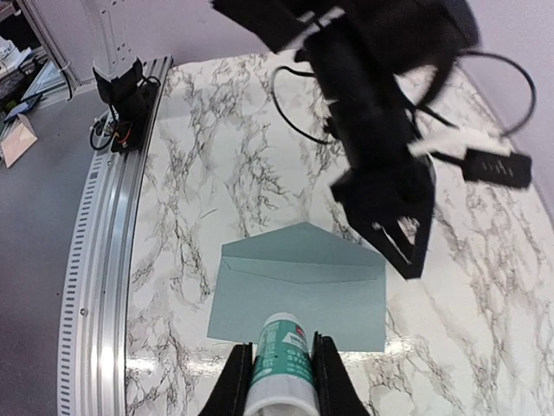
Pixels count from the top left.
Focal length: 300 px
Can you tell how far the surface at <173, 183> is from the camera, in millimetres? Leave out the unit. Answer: 467
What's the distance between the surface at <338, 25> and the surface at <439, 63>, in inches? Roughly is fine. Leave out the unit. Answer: 3
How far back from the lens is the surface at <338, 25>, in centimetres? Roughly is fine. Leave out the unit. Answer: 17
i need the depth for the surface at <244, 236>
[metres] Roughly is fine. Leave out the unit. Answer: 0.41
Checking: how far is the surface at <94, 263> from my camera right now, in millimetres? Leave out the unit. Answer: 406
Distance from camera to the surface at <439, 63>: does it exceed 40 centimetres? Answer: No.
